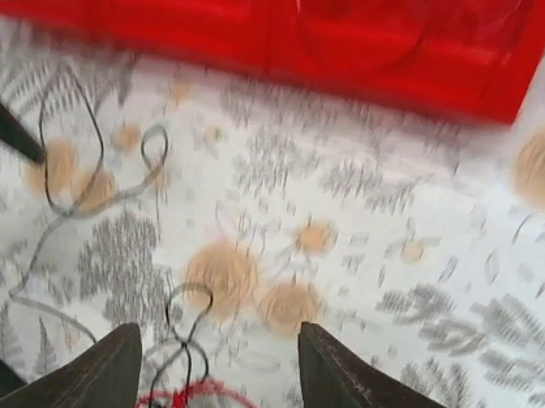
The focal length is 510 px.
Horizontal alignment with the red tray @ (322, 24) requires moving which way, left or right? right
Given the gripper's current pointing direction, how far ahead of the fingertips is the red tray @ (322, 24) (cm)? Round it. 16
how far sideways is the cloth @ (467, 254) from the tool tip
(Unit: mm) right by 113
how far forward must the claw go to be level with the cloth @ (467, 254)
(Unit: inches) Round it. 3
